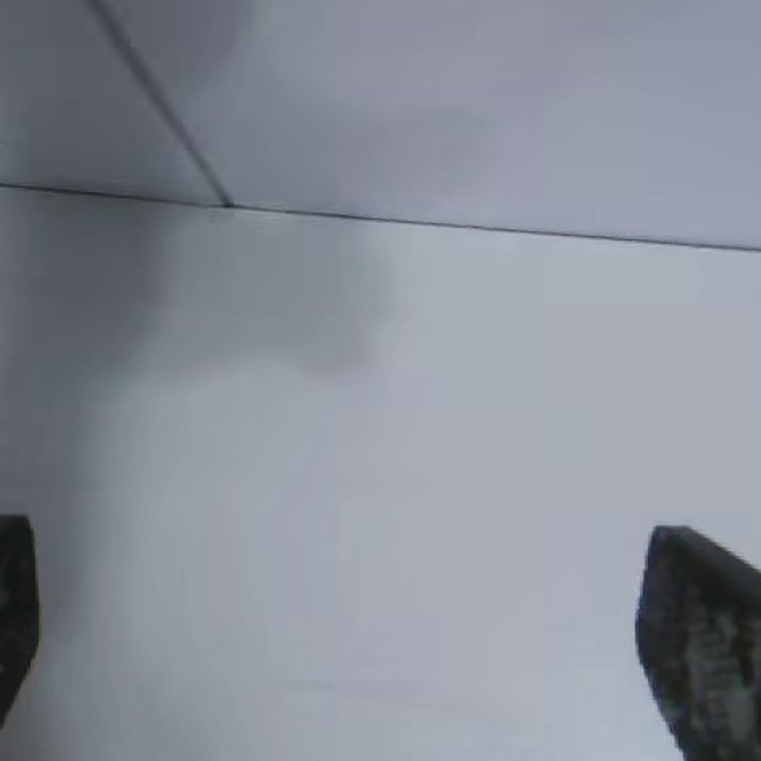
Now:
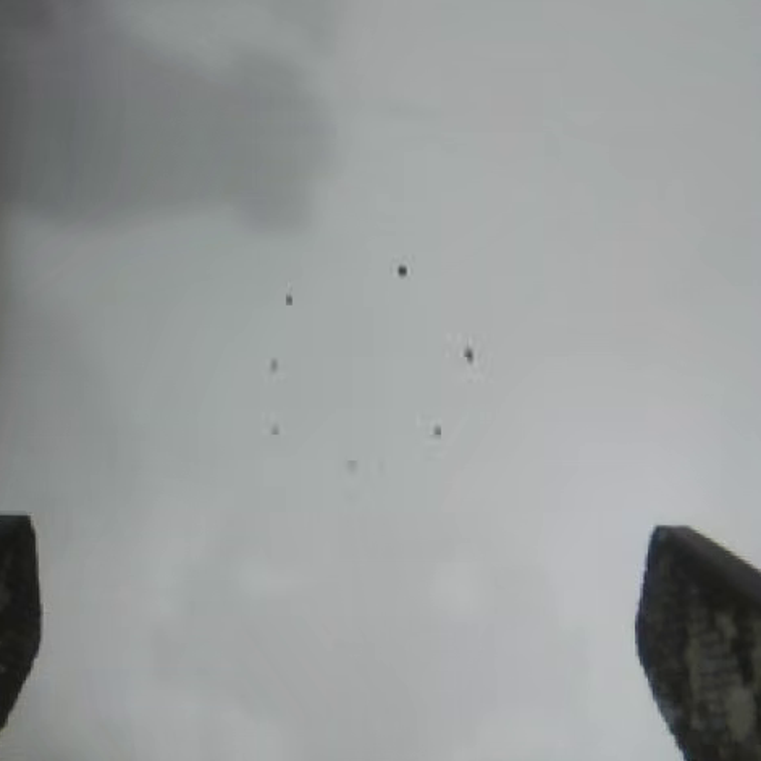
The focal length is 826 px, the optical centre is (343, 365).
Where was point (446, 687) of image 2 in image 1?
out of view
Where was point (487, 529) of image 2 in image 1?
out of view
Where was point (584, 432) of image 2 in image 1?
out of view
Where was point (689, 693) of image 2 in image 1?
on the gripper
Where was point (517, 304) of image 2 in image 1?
out of view
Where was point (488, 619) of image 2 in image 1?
out of view
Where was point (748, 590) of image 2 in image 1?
on the gripper
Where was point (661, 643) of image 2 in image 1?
on the gripper
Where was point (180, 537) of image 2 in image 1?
out of view
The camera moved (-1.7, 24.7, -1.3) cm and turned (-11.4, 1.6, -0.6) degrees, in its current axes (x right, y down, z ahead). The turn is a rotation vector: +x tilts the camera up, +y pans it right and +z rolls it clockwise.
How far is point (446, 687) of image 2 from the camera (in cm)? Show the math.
Match in image 1: out of view, so can't triangulate
Depth ≈ 33.0 cm
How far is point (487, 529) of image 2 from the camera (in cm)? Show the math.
Match in image 1: out of view, so can't triangulate
Depth ≈ 32.0 cm
